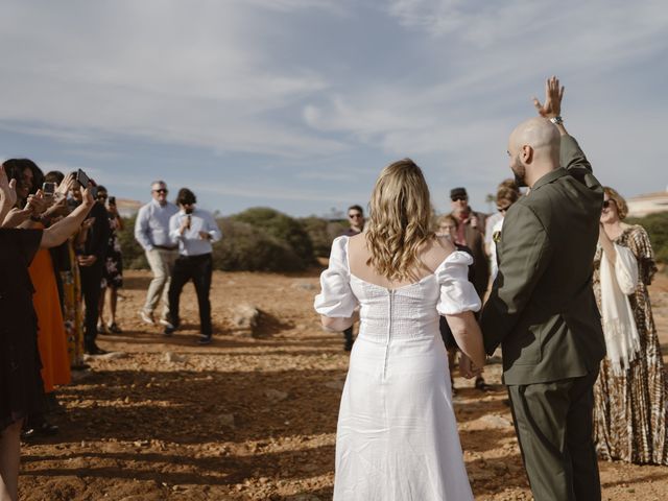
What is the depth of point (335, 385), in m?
6.824
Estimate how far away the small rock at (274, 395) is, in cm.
625.0
